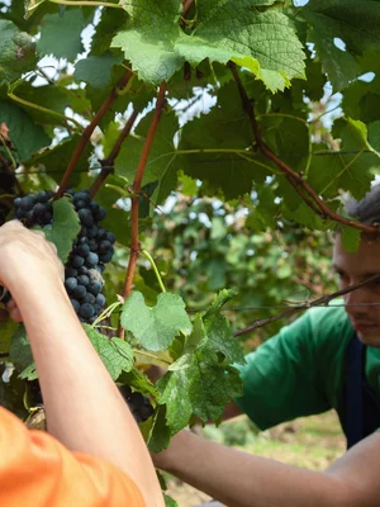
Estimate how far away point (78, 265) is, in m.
1.400
